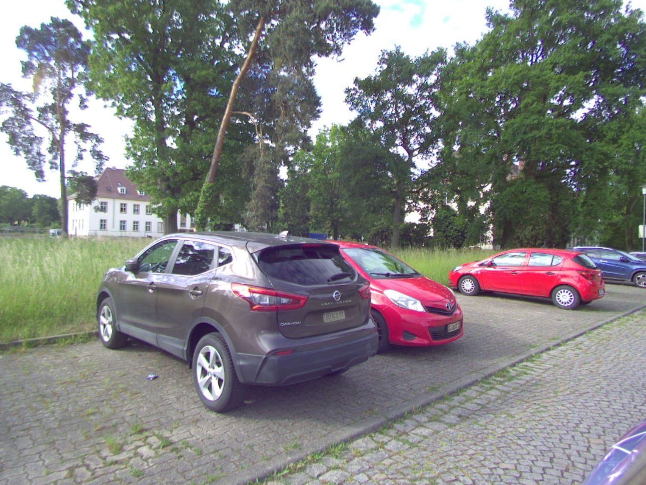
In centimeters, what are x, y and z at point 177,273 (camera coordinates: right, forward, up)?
(-157, 441, -33)

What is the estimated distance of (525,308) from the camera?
35.0 ft

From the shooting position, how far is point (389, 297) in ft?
19.1

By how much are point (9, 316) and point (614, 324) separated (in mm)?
11103

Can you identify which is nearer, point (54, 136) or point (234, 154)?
point (234, 154)

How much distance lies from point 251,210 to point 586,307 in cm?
2015

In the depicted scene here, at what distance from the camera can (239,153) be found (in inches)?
1290

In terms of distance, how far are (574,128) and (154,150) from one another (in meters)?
34.6

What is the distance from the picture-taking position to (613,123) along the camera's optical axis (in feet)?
119

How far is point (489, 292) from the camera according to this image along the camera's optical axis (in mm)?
13738

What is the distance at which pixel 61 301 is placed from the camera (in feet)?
20.6

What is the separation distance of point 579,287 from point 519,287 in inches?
55.0

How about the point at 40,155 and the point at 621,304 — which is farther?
the point at 40,155

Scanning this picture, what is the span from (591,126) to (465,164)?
1875 centimetres

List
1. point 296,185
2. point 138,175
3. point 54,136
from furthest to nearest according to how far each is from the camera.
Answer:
1. point 296,185
2. point 54,136
3. point 138,175

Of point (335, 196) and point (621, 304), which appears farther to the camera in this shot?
point (335, 196)

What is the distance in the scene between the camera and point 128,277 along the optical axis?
5.07m

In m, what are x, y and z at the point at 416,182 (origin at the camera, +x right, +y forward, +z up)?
(7.60, 35.42, 4.76)

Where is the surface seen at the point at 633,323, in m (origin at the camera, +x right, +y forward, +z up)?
(6.42, 9.36, -1.62)

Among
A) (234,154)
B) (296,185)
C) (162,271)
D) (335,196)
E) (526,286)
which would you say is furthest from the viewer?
(335,196)

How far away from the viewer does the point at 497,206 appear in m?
41.6

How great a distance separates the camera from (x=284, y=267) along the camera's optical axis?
3803 mm

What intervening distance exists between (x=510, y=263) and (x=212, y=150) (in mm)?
21339
